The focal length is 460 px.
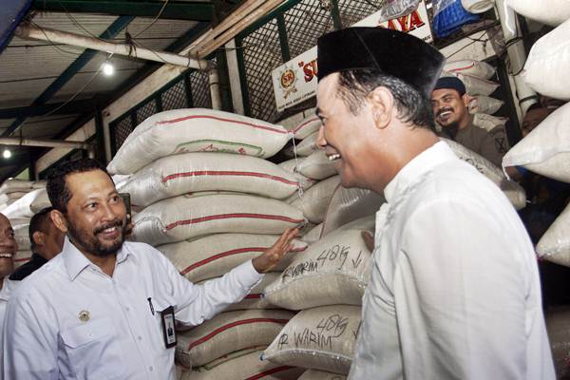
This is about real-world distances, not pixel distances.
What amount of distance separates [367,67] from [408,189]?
261 mm

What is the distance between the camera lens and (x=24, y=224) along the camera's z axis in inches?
183

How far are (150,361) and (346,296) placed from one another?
77cm

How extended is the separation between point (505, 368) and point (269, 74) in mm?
3986

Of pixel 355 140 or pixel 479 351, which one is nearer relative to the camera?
pixel 479 351

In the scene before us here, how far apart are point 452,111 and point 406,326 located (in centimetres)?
183

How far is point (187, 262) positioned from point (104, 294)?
2.35 feet

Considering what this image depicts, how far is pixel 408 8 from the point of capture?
9.25 ft

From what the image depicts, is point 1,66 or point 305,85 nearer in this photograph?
point 305,85

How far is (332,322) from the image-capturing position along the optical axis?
6.00 feet

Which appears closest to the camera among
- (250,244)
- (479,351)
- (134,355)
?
(479,351)

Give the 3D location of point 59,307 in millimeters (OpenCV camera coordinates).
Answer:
(-764, 397, 1542)

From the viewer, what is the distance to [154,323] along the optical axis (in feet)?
5.63

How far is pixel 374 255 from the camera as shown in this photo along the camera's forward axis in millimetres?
834

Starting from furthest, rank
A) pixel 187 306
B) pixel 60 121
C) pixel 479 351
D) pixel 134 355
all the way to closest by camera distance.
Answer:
1. pixel 60 121
2. pixel 187 306
3. pixel 134 355
4. pixel 479 351

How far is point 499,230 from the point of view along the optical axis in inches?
26.4

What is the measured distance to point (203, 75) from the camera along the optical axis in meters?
5.10

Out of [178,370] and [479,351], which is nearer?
[479,351]

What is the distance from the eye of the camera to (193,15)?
4.41 metres

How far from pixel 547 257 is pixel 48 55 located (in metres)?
5.12

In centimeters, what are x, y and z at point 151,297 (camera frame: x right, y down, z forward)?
(-52, 42, 178)

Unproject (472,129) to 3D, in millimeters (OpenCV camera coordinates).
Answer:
(952, -306, 2311)

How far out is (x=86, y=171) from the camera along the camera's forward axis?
1754mm
